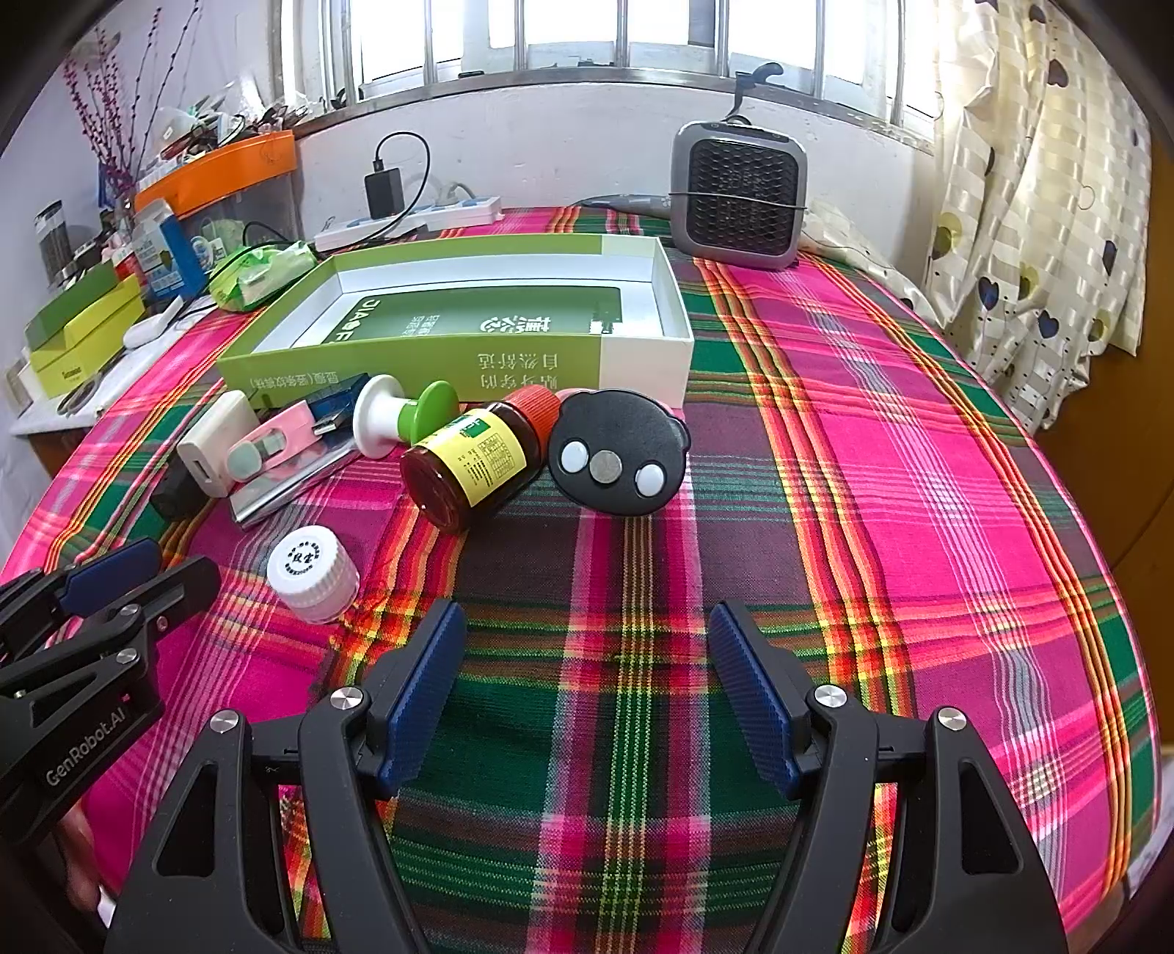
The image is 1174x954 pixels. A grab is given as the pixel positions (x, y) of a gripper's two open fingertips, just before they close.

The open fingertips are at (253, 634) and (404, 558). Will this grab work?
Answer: Yes

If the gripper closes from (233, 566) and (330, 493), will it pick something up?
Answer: No

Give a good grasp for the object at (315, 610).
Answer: [[267, 628], [373, 536]]

